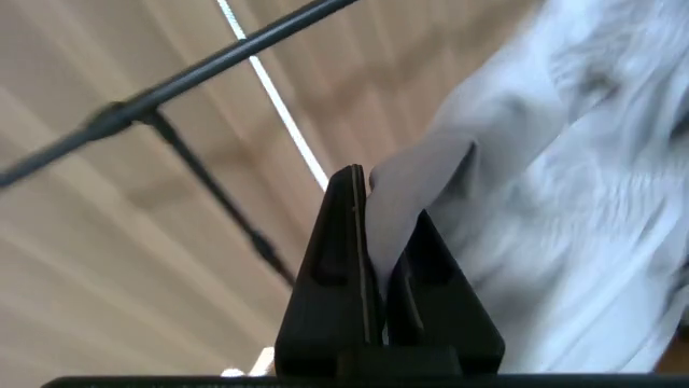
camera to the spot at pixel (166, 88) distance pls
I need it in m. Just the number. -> 0.408
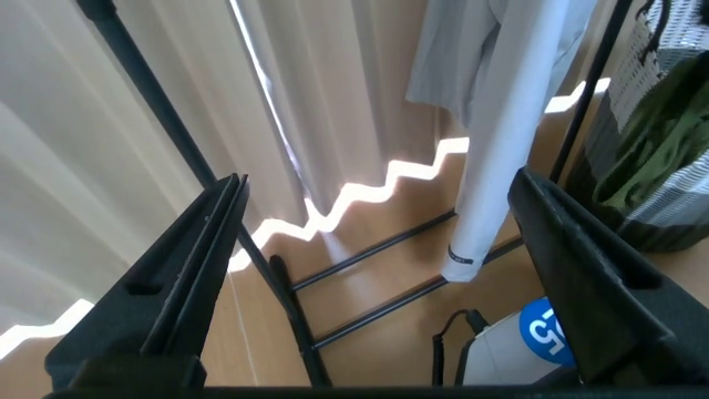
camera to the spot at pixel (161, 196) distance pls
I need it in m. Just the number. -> 0.834
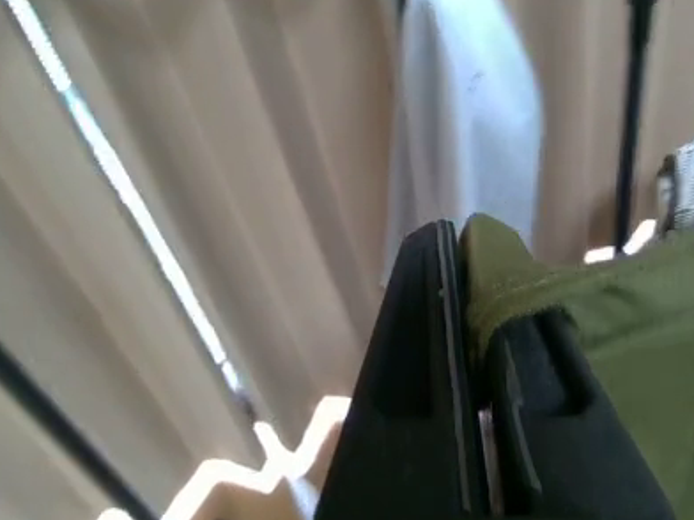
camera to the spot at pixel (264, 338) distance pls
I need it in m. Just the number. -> 1.018
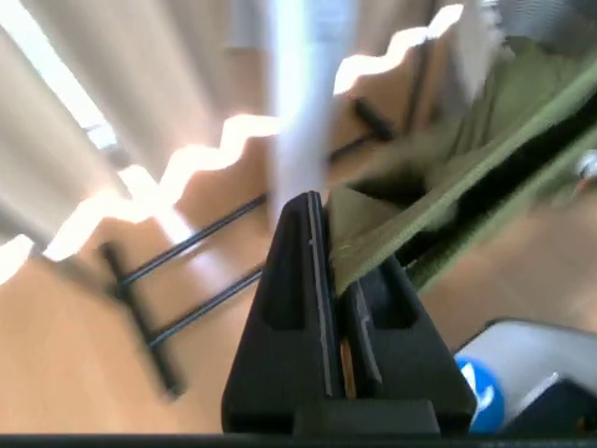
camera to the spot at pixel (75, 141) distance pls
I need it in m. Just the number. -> 0.811
